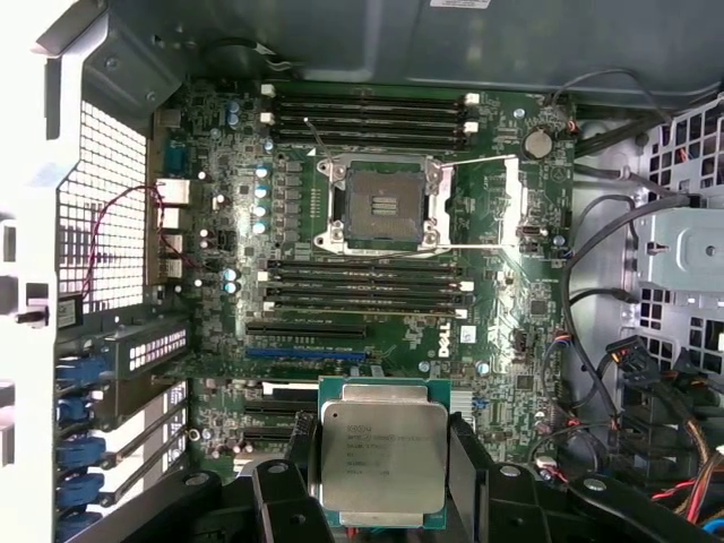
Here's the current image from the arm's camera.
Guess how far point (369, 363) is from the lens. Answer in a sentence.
I'd estimate 33.7 centimeters.
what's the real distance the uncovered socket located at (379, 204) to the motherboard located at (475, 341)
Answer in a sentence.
I get 12.8 centimeters.
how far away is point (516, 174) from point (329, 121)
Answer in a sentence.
It's about 14.1 centimeters.
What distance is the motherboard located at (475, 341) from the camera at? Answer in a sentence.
I'd estimate 34.4 centimeters.
